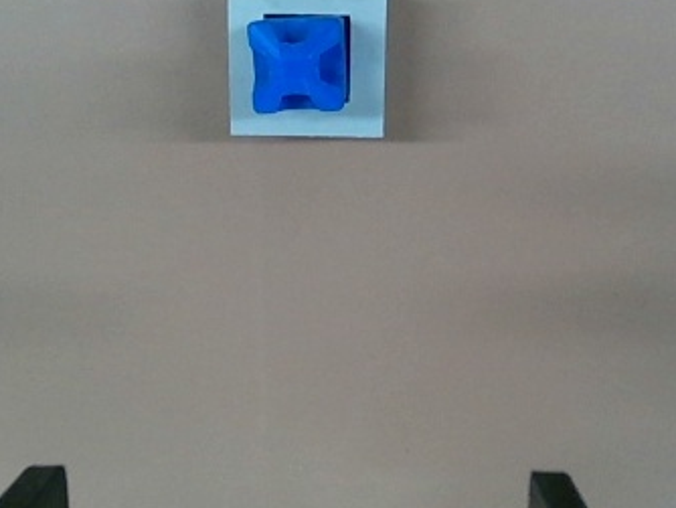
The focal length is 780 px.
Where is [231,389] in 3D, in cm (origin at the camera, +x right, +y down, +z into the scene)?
(-7.9, 10.1, 59.9)

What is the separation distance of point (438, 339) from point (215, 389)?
0.564 feet

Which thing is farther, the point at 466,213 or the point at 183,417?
the point at 183,417

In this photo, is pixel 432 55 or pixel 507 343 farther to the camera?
pixel 507 343

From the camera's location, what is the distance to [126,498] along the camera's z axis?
2.076ft

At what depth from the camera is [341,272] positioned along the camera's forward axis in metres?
0.565

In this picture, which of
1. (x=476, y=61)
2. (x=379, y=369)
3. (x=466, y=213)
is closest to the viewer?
(x=476, y=61)

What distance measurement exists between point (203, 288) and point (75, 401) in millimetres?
139

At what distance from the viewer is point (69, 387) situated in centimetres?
60.4

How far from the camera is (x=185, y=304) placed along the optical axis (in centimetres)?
57.8

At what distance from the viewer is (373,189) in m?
0.545

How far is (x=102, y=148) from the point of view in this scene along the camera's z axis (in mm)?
544

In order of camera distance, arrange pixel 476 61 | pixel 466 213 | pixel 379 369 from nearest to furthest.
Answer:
pixel 476 61 < pixel 466 213 < pixel 379 369

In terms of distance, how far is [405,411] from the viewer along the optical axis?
1.962ft

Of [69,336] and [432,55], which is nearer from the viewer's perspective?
[432,55]

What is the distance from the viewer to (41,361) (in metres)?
0.598

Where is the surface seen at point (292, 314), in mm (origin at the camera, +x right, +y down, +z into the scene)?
(-33, 44, 577)

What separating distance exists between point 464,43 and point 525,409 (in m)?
0.277

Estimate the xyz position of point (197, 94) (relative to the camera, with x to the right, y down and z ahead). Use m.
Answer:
(-0.096, -0.110, 0.530)

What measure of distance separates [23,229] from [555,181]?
38.0cm

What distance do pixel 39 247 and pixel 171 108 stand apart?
144mm

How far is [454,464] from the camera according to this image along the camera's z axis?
611 mm

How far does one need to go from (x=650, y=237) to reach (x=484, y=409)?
0.177m
